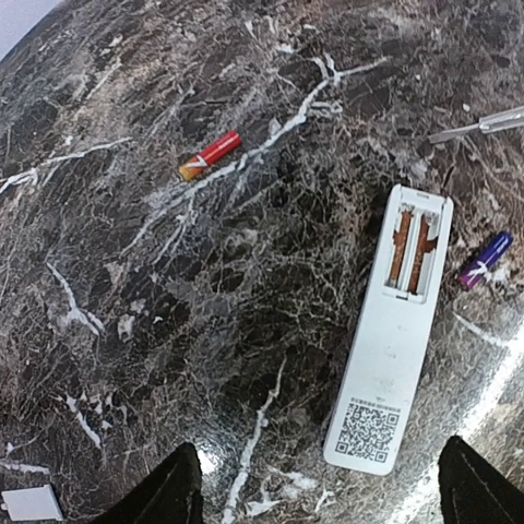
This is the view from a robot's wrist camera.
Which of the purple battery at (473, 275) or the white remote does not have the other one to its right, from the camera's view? the purple battery
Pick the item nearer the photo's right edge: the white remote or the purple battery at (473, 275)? the purple battery
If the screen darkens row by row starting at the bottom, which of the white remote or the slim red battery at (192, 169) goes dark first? the white remote
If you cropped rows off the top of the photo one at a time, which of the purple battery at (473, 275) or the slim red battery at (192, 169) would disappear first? the slim red battery
